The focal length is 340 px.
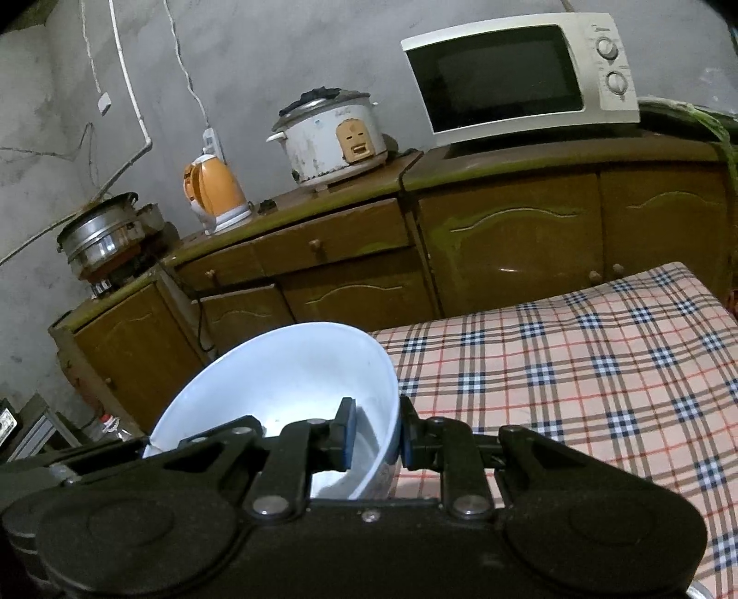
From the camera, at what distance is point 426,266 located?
28.64 inches

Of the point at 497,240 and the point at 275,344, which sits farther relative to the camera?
the point at 497,240

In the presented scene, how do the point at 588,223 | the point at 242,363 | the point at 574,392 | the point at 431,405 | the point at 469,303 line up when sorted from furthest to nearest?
the point at 469,303
the point at 588,223
the point at 431,405
the point at 574,392
the point at 242,363

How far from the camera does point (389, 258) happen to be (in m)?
0.740

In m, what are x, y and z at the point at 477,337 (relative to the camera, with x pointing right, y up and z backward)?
(0.178, -0.024, -0.554)

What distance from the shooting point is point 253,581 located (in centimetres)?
3.7

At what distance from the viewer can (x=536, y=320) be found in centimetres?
53.5

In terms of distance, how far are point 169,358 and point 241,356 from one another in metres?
1.065

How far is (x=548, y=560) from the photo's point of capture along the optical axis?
0.125ft

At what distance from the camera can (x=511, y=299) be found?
701 millimetres

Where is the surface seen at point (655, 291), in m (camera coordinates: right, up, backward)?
(0.525, 0.057, -0.469)

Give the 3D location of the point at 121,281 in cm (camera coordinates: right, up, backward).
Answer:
(-84.1, 13.9, -93.4)

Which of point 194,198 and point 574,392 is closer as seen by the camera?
point 574,392

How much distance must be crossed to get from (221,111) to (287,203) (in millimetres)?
686

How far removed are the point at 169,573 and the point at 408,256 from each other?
724mm

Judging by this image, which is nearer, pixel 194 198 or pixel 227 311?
pixel 194 198

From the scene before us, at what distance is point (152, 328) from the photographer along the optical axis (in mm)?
976

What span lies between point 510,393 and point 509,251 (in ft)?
1.080

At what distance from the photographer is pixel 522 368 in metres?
0.464

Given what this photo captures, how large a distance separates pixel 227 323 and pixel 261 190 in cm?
59.1

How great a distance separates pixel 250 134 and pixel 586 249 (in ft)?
3.925

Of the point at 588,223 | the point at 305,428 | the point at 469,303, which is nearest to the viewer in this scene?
the point at 305,428

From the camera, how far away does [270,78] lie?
974 mm
